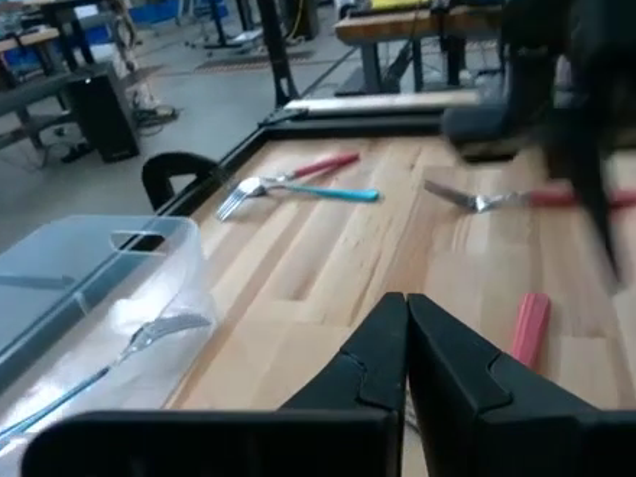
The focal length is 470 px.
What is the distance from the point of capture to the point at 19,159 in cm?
387.4

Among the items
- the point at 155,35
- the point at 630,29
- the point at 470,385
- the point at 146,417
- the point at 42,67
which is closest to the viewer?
the point at 146,417

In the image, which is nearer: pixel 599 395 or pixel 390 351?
pixel 390 351

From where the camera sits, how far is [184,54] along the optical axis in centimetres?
580.7

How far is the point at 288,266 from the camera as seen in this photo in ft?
1.38

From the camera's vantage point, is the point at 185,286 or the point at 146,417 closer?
the point at 146,417

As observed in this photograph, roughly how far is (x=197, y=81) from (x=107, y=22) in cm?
98.6

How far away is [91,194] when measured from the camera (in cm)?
304.4

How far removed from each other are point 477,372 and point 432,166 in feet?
1.61

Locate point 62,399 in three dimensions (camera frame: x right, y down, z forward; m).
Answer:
(-0.169, 0.108, 0.330)

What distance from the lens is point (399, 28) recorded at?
1.57 meters

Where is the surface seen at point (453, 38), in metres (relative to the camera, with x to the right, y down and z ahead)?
(0.459, -0.678, 1.534)

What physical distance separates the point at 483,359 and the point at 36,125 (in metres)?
4.34

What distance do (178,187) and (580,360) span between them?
0.48m

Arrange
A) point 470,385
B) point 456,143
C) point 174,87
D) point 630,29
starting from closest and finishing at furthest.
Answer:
point 470,385 → point 630,29 → point 456,143 → point 174,87

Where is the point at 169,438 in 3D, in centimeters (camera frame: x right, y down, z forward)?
(-1.1, 1.5, 3.5)

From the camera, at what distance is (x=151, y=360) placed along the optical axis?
335mm

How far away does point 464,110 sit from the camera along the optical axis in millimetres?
234

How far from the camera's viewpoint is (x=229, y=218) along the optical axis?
517 mm

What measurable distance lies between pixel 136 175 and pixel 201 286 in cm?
306.0

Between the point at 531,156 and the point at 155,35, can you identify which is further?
the point at 155,35

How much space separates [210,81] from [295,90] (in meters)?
1.65

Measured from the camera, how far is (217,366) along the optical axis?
1.095 feet
